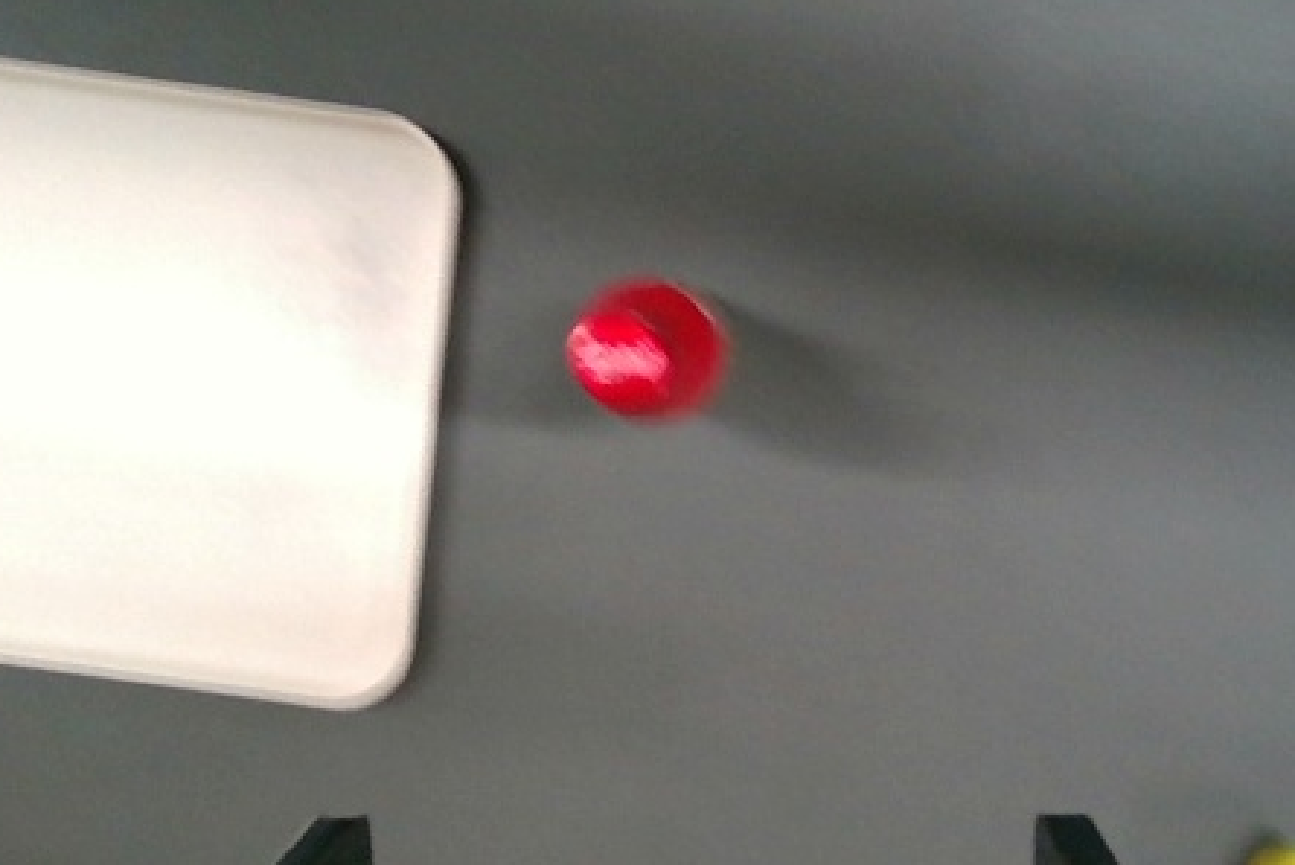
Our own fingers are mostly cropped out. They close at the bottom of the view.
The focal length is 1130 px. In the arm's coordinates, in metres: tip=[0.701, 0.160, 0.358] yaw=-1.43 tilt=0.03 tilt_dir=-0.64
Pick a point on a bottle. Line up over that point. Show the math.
Bottle: pixel (644, 348)
Spot straight below the gripper: (726, 486)
Offset right in the image ≈ -0.020 m
Offset up in the image ≈ 0.066 m
Image right, in the arm's axes = (cos(yaw), sin(yaw)) = (cos(-1.43), sin(-1.43)) = (0.140, -0.990)
Image up, in the arm's axes = (-sin(yaw), cos(yaw)) = (0.990, 0.140)
Move = offset right × image right + offset up × image up = -0.020 × (0.140, -0.990) + 0.066 × (0.990, 0.140) = (0.063, 0.029) m
New position = tip + move = (0.701, 0.160) + (0.063, 0.029) = (0.764, 0.189) m
Length of the move = √(0.063² + 0.029²) = 0.069 m
Already lined up (within 0.02 m)? 0.069 ≥ 0.02, so no
